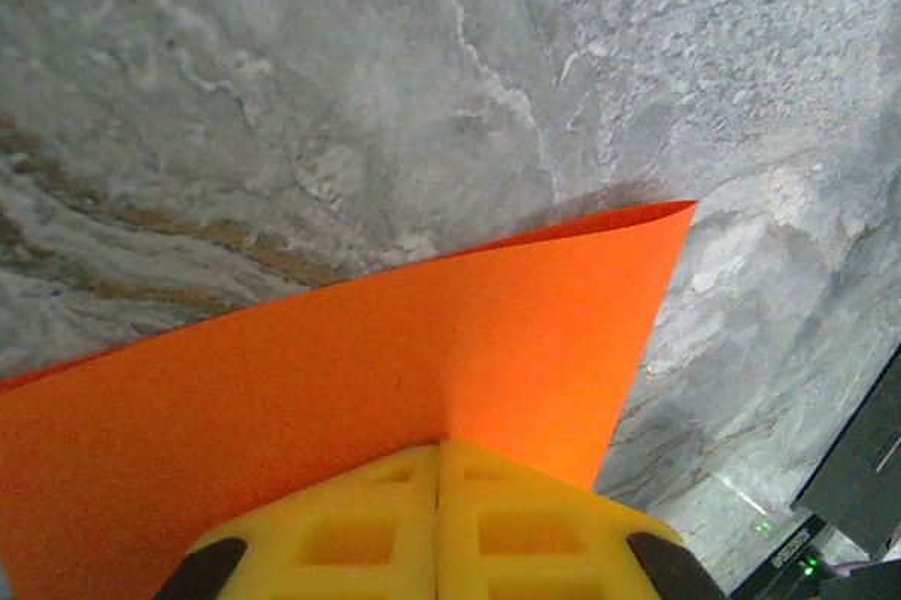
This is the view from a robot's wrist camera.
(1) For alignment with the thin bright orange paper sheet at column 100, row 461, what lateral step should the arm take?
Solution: Estimate: 3.2 centimeters to the left.
